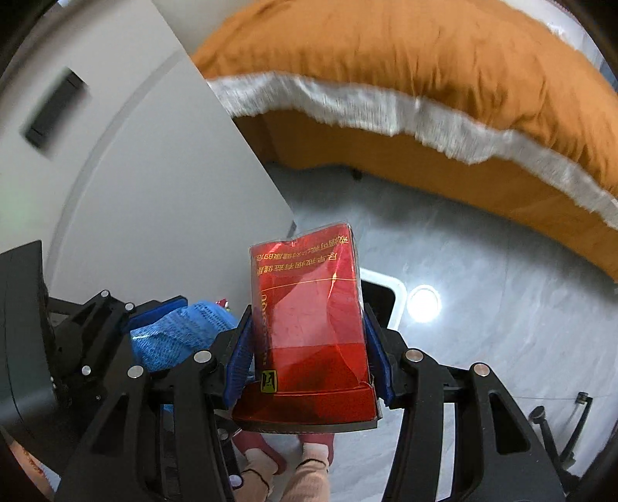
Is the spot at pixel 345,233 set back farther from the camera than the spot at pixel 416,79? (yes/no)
No

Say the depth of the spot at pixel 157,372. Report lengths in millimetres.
67

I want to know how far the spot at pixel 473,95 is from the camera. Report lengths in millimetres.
238

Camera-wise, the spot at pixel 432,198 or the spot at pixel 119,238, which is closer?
spot at pixel 119,238

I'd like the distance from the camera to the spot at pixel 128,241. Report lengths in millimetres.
223

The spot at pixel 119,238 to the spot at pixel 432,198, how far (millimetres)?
802

